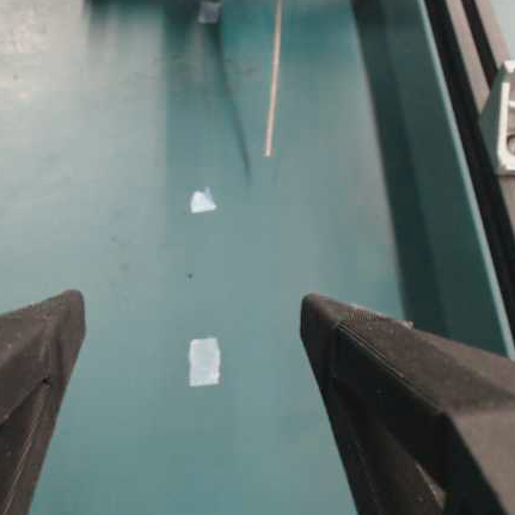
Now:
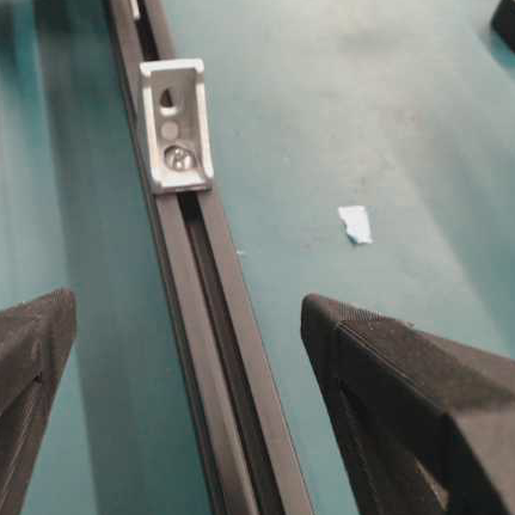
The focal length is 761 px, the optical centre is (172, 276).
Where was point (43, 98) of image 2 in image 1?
[364, 79]
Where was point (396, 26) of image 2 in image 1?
out of view
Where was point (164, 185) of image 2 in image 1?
[507, 168]
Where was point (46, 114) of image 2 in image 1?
[367, 93]
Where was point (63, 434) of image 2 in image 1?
hidden
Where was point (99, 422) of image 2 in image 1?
hidden
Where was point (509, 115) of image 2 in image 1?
out of view
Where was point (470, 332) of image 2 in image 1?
out of view
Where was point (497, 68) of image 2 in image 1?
out of view
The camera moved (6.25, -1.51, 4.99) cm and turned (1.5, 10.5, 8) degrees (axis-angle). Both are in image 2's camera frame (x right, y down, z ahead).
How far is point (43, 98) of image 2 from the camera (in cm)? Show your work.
In image 1: (364, 79)
Lens distortion: small
With the camera's turn undone = (364, 79) rotated by (-1.5, -10.5, -8) degrees = (194, 90)
Shift in x = 194 - 43 = 151 px
Pixels from centre = 194 - 172 = 22 px
Depth = (focal length * move right - pixels from centre * move ahead) / shift = (761 * 6.25 - 22 * 4.99) / 151 = (4756.25 - 109.78) / 151 = 4646.47 / 151 = 30.8 cm
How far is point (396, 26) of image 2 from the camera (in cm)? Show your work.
In image 1: out of view, so can't triangulate
Estimated depth: about 35.7 cm
